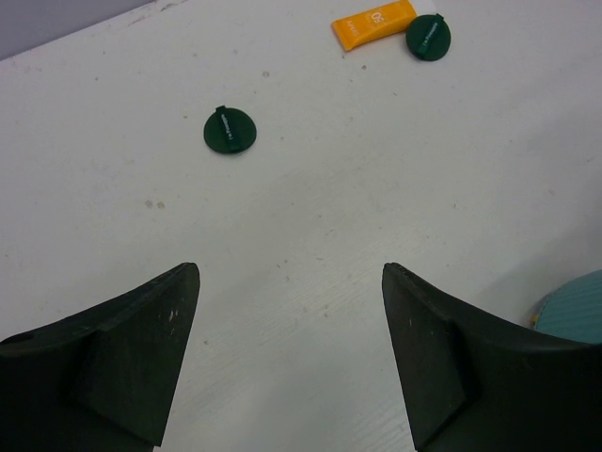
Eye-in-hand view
Please report the distance between the fingertips and the dark green compact at pixel column 230, row 132. (Unit: mm)
about 244 mm
